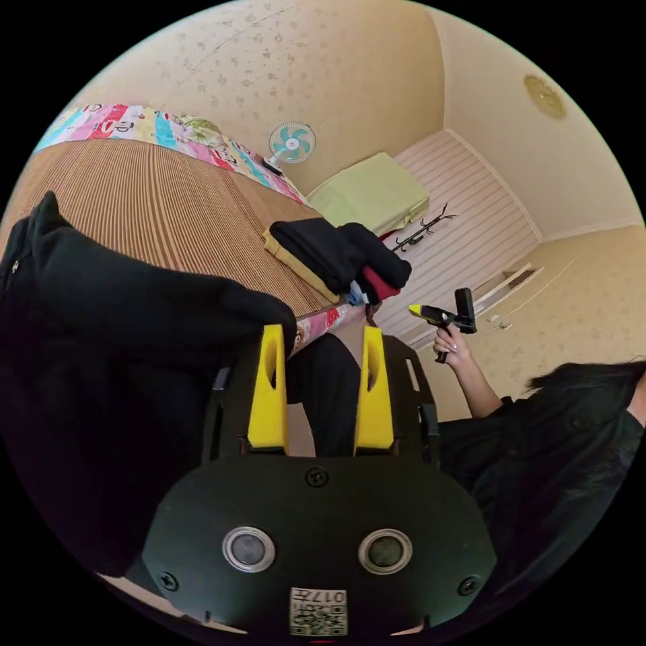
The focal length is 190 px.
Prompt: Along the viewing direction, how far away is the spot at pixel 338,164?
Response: 1.68 m.

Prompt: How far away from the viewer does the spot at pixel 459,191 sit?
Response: 1.67 m.

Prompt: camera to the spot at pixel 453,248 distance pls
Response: 1.91 m.

